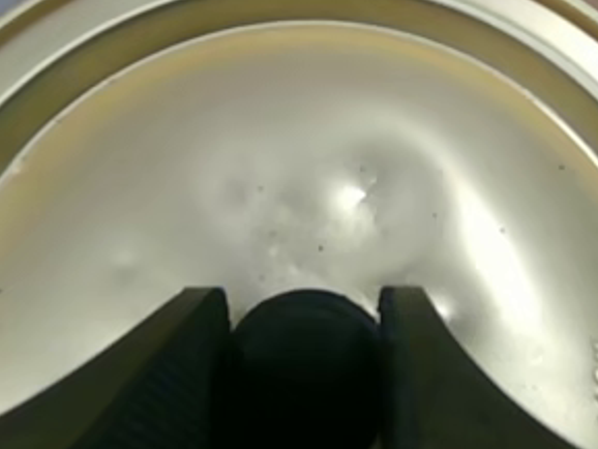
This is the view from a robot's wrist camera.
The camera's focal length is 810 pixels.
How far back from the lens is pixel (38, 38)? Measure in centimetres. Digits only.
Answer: 14.5
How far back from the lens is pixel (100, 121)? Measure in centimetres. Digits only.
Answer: 15.0
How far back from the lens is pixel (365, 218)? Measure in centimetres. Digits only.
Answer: 14.5
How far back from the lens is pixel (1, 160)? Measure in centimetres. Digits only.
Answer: 14.8
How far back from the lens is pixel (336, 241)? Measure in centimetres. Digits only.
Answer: 14.5
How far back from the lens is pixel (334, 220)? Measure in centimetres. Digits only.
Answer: 14.5
